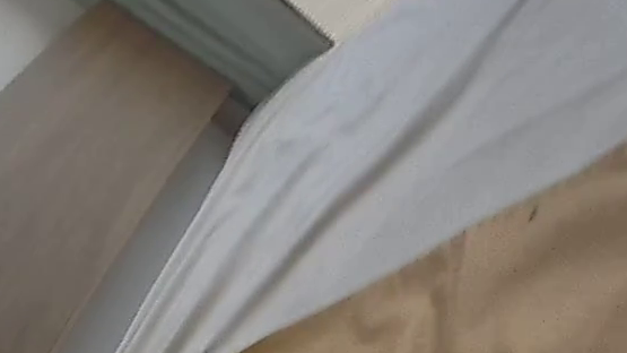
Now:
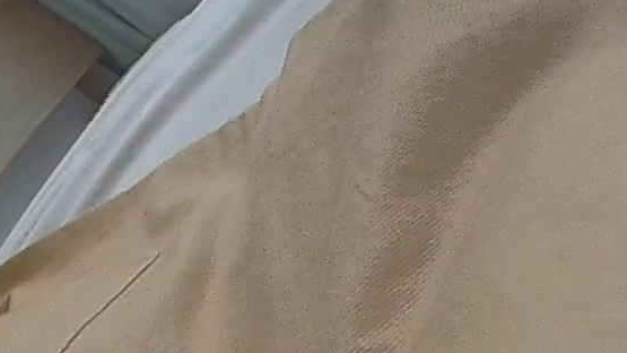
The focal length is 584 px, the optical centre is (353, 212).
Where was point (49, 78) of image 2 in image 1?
[188, 113]
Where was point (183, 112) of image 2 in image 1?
[358, 215]
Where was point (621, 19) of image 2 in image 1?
out of view
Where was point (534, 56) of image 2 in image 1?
out of view
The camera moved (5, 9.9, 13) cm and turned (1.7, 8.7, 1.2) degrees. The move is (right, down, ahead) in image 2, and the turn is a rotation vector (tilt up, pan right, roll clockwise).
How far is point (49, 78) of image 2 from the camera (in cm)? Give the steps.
Match in image 1: (188, 113)
Lens distortion: too large to triangulate
Depth ≈ 113.0 cm
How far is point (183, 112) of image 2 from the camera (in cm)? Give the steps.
Match in image 1: (358, 215)
Lens distortion: small
Without the rotation = (358, 215) rotated by (-1.7, -8.7, -1.2) degrees = (269, 233)
Parallax in y = 233 - 112 = 121 px
Pixels from centre = 233 - 212 = 21 px
Depth = (focal length × move down - pixels from centre × move ahead) / parallax = (584 × 9.9 - 21 × 13) / 121 = (5781.6 - 273) / 121 = 5508.6 / 121 = 45.5 cm
